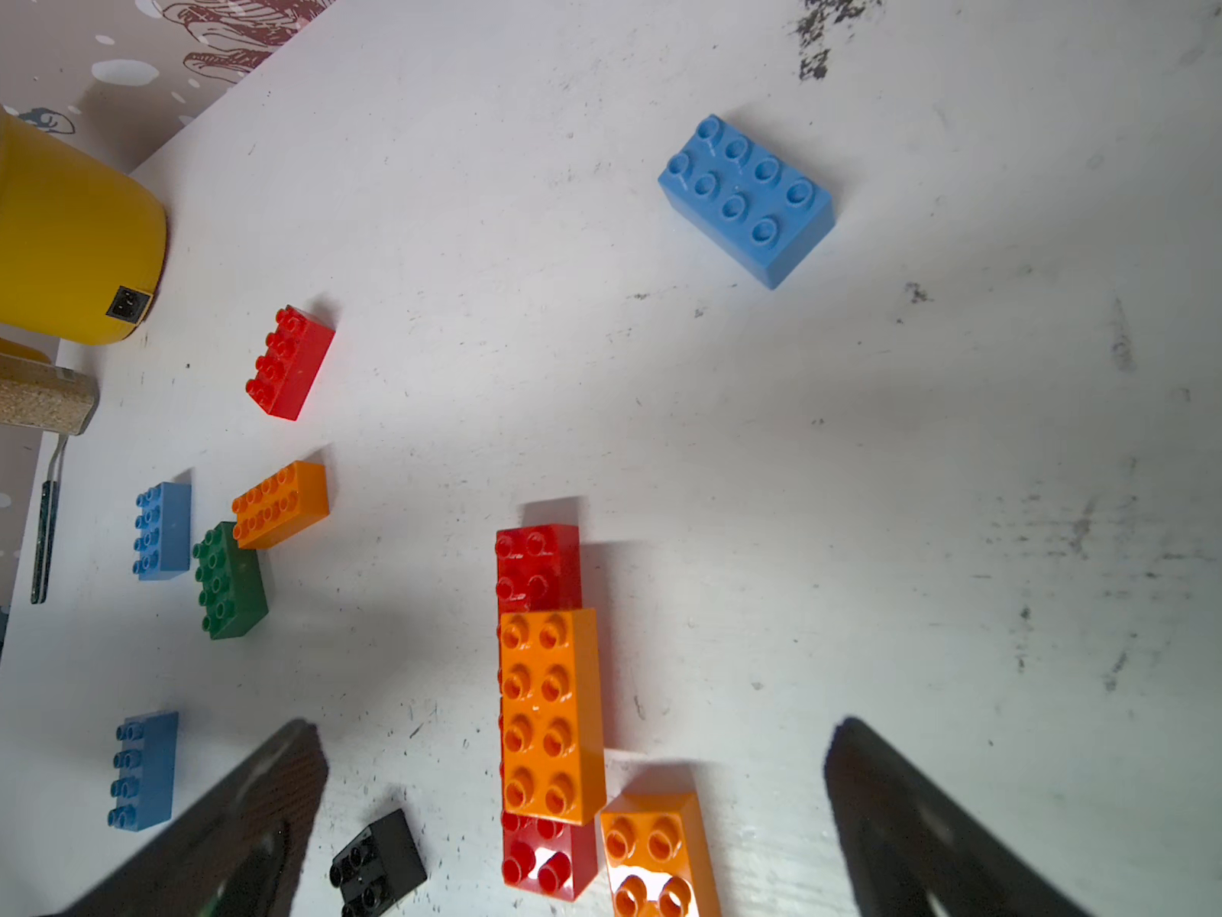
Q: In the real world, how wide is the orange lego brick at (285, 504)? Reply in plain English.
A: The orange lego brick at (285, 504) is approximately 1.4 in in width.
Q: Measure the orange lego brick at (285, 504) for me, longest side. Reply in plain English.
A: Taking its longest dimension, the orange lego brick at (285, 504) measures about 2.6 in.
